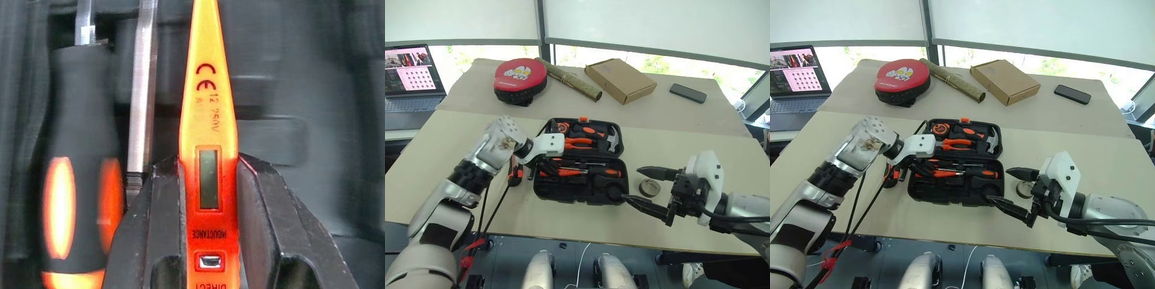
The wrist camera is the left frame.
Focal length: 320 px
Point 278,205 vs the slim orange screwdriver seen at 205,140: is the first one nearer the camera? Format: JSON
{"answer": true}
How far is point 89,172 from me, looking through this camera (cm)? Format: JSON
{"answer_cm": 9.7}
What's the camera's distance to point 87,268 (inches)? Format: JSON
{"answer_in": 3.7}
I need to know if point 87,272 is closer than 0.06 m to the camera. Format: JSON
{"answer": false}
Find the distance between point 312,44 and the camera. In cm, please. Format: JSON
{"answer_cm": 12.9}
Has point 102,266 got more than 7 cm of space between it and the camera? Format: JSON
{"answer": true}
